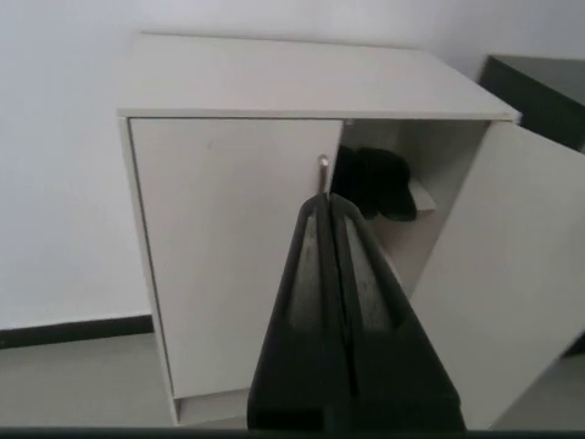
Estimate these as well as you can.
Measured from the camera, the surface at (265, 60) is 21.8 inches away.
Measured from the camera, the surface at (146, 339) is 39.9 inches away.
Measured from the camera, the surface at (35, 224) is 30.3 inches away.
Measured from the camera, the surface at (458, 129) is 24.3 inches away.
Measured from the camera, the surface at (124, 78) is 17.3 inches away.
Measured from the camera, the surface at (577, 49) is 31.0 inches away.
